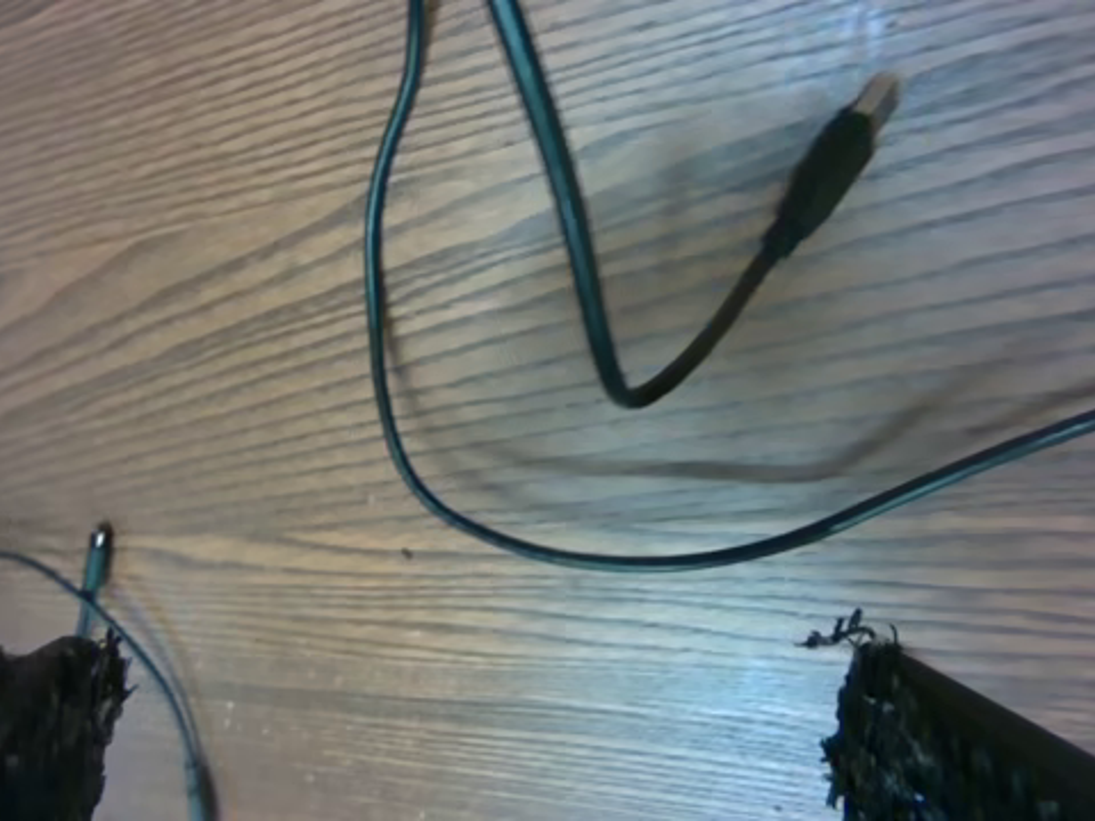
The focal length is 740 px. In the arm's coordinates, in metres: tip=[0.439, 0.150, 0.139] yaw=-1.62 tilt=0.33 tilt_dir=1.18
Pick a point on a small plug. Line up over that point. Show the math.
Small plug: at (845, 147)
Spot straight below the gripper: (634, 379)
Gap right in the image ~ 0.049 m
Gap up in the image ~ 0.066 m
Image right, in the arm's axes = (cos(yaw), sin(yaw)) = (cos(-1.62), sin(-1.62)) = (-0.049, -0.999)
Image up, in the arm's axes = (-sin(yaw), cos(yaw)) = (0.999, -0.049)
Move = gap right * image right + gap up * image up = 0.049 * (-0.049, -0.999) + 0.066 * (0.999, -0.049) = (0.064, -0.052) m
Goal = tip + move = (0.439, 0.150) + (0.064, -0.052) = (0.503, 0.098) m
Distance to move = sqrt(0.064**2 + (-0.052)**2) = 0.082 m
Lined up before moving (within 0.02 m)? 0.082 >= 0.02, so no
